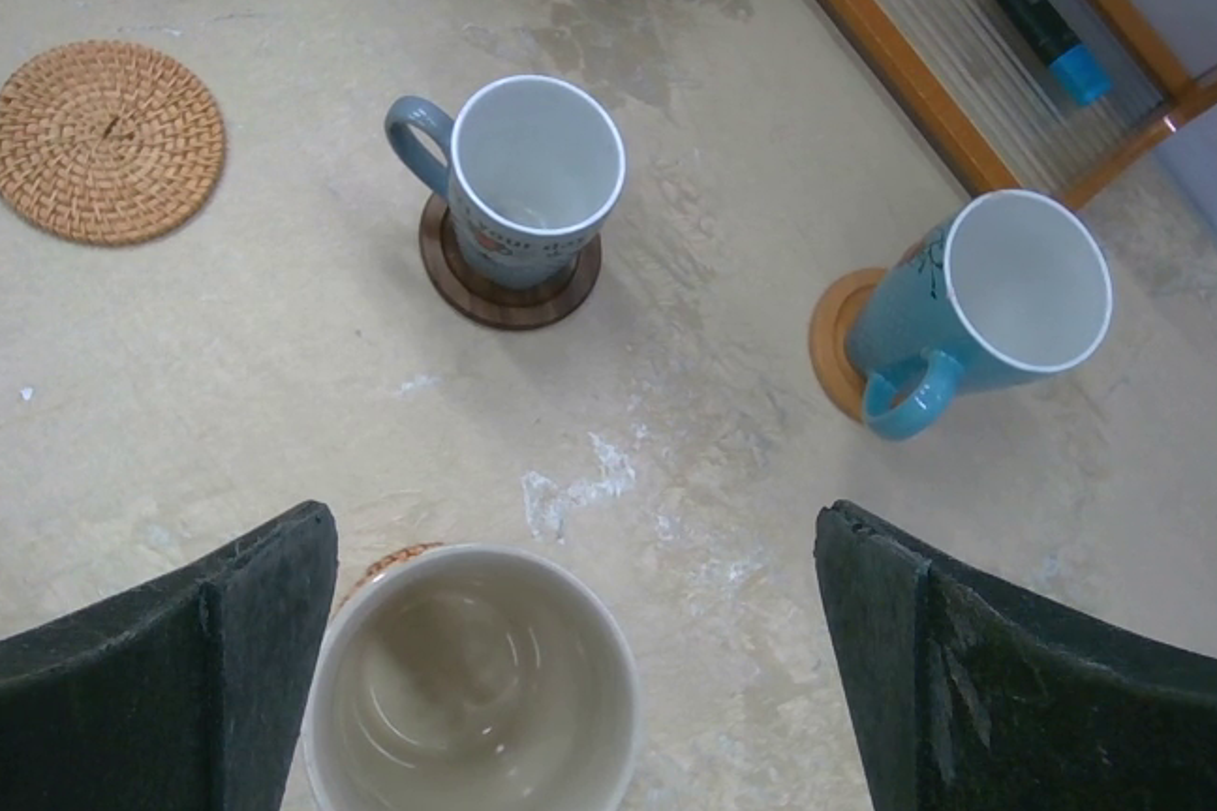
Q1. Work out how far the tan woven round coaster at 107,134 is from the camera's viewpoint.
A1. 365 mm

Q2. What's the range from the camera to the cup at 526,175?
A2. 329 mm

Q3. width of the cup at 526,175?
A3. 72 mm

